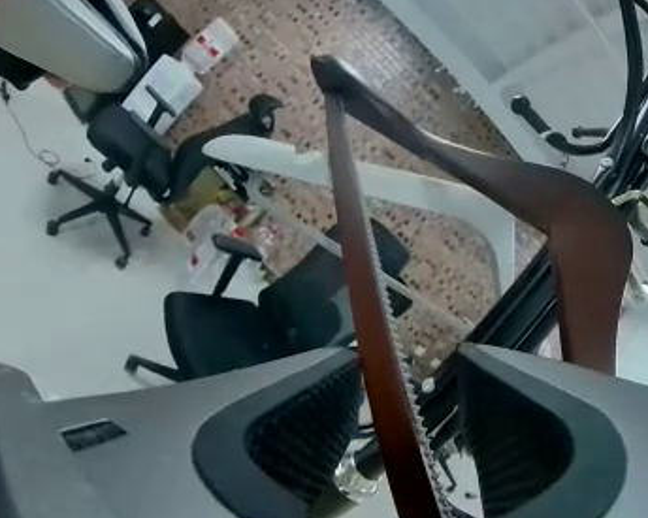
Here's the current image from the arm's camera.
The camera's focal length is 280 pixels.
Would you say the surface at (500, 89) is behind the surface at (601, 55), depth-wise, from the camera's view? (yes/no)
Yes

Find the depth of the surface at (226, 63). Round it.
Depth: 2.5m.

Compute the norm of the vector from the surface at (328, 40) to the surface at (601, 55). Round it.
It's about 2.6m.

Estimate depth: the surface at (317, 132). Round it.
Close to 2.7m.

How far is the surface at (328, 40) from me, looking through this camera? Round it.
It's about 2.4m away.

In this picture, how far from the camera is the surface at (509, 129)? Round it.
Depth: 2.5m.

Please tell me the depth of the surface at (535, 151) as seen from the camera. Round it.
The surface at (535, 151) sits about 2.6m away.

